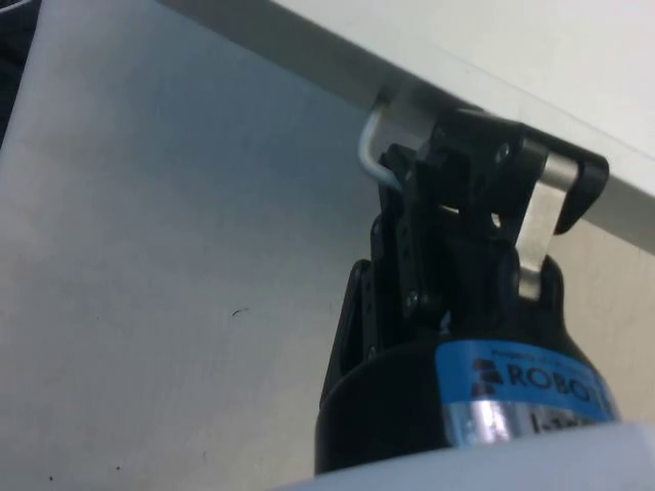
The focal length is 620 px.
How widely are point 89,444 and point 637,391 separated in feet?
1.550

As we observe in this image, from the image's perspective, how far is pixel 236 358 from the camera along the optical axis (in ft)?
1.758

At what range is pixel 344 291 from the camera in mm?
533

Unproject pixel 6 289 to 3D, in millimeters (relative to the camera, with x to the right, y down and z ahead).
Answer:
(-273, 28, 530)

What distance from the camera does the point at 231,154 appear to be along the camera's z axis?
0.526 m

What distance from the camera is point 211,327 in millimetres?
534

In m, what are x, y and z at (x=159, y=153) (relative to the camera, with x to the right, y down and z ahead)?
(-0.143, -0.086, 0.526)

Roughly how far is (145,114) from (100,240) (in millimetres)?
113

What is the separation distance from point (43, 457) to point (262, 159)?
318mm

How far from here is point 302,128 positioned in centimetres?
52.6

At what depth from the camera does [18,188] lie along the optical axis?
52.5cm

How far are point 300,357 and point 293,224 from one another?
115mm

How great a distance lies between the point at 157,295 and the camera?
53.2 cm

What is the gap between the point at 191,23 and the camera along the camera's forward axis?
0.520 metres

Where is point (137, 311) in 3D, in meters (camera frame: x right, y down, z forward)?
(-0.164, 0.047, 0.533)

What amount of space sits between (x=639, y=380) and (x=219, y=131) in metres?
0.417

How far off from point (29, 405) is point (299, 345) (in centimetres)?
23.6

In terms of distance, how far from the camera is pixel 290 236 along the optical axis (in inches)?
20.89
